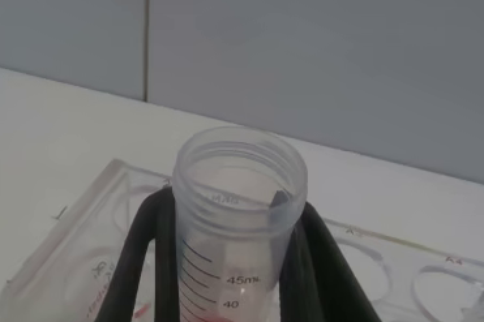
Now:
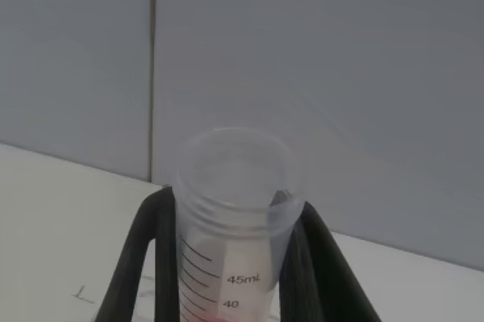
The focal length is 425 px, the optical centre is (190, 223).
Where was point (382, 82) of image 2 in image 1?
out of view
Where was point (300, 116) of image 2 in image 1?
[329, 5]
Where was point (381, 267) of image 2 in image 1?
[419, 192]
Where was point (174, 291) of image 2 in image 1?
on the gripper
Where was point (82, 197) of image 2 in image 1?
[68, 116]
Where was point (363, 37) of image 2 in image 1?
out of view
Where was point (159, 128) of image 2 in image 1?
[158, 31]
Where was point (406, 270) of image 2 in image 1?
[448, 195]
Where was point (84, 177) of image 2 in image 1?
[69, 96]
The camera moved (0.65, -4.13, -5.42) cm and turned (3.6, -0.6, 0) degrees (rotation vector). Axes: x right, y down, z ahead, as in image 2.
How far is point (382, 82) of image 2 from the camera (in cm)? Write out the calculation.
Match in image 1: out of view, so can't triangulate
Depth by eye ≈ 30.8 cm
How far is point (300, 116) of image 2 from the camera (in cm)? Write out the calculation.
Match in image 1: (329, 5)
Lens distortion: small
Without the rotation = (329, 5) rotated by (-3.6, 0.6, 0) degrees = (330, 37)
Disparity in y = 37 - 116 = -79 px
Pixels from centre = 37 - 223 = -186 px
Depth = (focal length × move down - pixels from centre × move ahead) / disparity = (425 × (-4.13) - (-186) × (-5.42)) / (-79) = (-1755.25 - 1008.12) / (-79) = -2763.37 / (-79) = 35.0 cm
